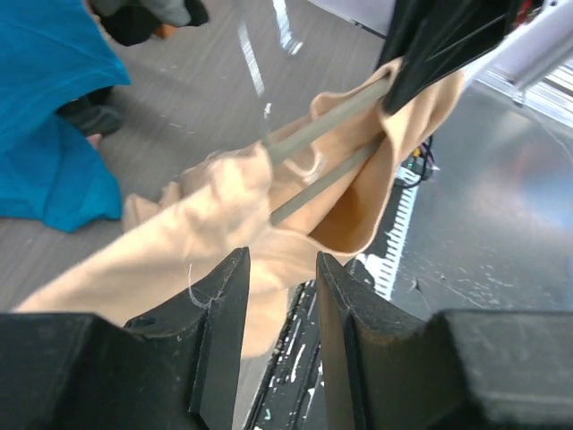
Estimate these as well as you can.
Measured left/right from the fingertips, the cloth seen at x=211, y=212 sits 4 cm to the left.
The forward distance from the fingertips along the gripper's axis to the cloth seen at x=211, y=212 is 3 cm.
